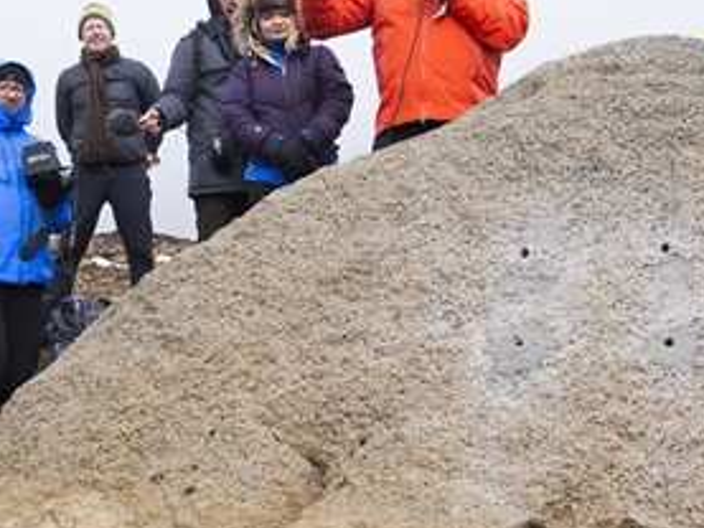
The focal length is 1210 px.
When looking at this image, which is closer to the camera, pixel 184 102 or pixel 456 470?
pixel 456 470

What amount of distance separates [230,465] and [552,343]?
2.91 ft

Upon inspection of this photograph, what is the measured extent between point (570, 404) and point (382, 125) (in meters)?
2.38

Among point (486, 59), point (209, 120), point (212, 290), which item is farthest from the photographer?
point (209, 120)

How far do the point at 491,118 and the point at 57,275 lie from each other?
4532 mm

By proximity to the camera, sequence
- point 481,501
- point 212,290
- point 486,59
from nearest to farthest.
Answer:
point 481,501 → point 212,290 → point 486,59

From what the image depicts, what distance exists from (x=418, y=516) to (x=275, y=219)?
114 cm

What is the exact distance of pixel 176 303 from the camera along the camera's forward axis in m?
3.48

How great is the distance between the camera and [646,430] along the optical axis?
9.77ft

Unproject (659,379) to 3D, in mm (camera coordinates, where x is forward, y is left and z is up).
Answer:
(3069, -751, -280)

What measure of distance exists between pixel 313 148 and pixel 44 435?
111 inches

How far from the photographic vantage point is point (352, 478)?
302 centimetres

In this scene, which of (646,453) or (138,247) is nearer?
(646,453)

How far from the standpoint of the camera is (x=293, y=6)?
20.0ft

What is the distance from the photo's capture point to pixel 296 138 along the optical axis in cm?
578

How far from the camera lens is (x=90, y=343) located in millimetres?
3488

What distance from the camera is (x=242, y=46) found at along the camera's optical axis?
241 inches

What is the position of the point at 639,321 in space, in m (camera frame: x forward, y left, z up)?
(3.19, -0.73, -0.14)

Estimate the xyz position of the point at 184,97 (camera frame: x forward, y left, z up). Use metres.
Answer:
(6.76, 0.95, 0.95)

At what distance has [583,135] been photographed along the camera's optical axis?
12.0 feet

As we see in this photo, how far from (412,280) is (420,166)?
46 cm

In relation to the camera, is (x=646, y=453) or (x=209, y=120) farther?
(x=209, y=120)

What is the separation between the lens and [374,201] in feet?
11.9
